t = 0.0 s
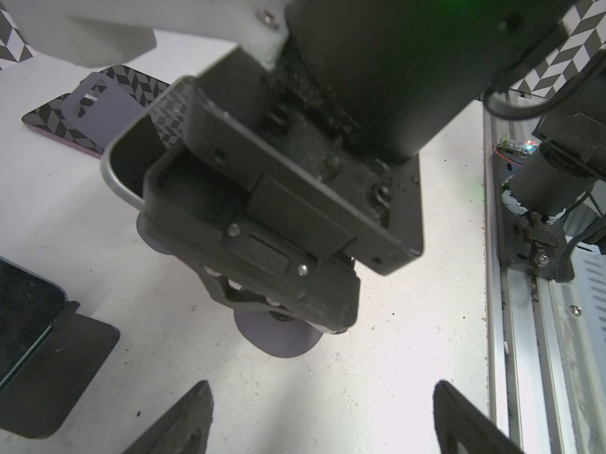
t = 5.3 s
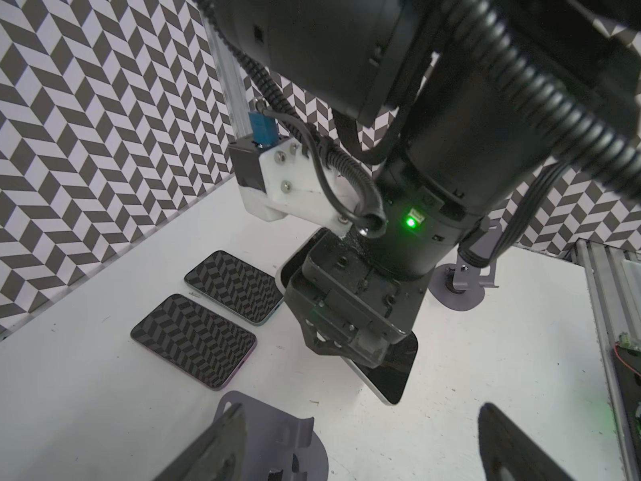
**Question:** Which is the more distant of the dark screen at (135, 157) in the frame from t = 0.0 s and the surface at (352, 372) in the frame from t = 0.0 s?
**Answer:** surface at (352, 372) in the frame from t = 0.0 s

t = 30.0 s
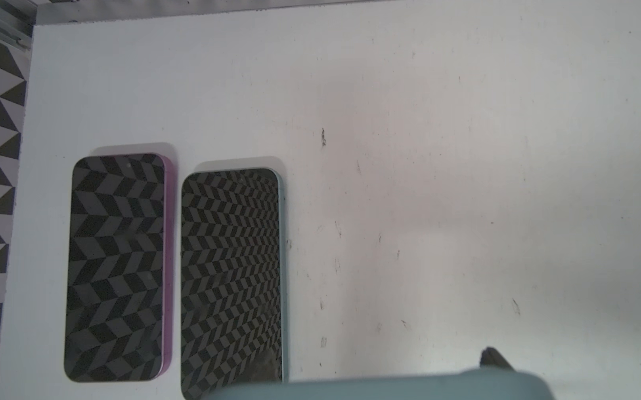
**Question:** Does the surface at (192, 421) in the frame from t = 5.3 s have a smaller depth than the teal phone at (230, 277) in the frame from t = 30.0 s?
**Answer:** nope

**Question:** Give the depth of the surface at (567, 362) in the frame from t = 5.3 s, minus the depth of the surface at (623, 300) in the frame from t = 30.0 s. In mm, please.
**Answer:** 151

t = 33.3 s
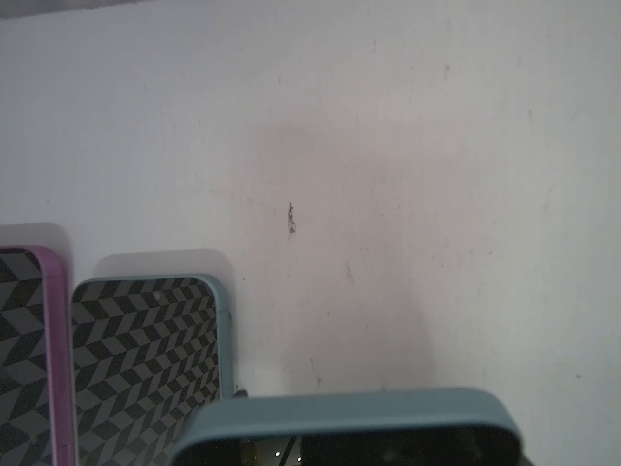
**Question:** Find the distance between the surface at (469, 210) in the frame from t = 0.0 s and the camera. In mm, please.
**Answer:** 304

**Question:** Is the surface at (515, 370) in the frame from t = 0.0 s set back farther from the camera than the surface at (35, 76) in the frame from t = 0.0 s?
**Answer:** nope

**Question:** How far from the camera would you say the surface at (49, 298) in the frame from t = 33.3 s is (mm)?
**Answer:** 133

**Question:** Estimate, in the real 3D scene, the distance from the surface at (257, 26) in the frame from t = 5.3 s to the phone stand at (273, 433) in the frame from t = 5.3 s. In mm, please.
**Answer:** 240

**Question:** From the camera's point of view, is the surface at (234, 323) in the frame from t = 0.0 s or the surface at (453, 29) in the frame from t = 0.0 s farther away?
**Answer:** surface at (234, 323) in the frame from t = 0.0 s

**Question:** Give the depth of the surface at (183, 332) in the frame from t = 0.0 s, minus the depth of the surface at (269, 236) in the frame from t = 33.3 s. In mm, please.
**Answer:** 78

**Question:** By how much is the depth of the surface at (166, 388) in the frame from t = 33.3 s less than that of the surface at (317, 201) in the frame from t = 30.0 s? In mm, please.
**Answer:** 80

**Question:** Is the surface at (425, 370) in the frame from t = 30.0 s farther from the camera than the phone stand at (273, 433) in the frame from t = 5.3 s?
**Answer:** nope

